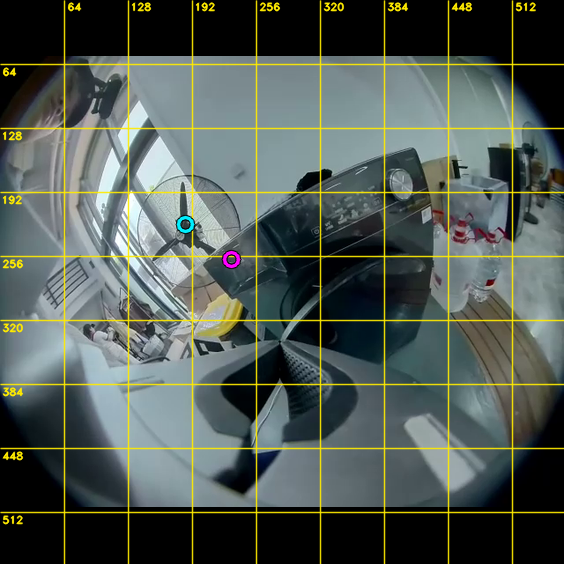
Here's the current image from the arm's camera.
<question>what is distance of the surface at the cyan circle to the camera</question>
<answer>74.1 centimetres or so.</answer>
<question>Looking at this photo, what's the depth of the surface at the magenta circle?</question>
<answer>The camera is 29.7 centimetres from the surface at the magenta circle.</answer>
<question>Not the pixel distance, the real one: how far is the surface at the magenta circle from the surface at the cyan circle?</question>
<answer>Looks like 75.3 centimetres.</answer>
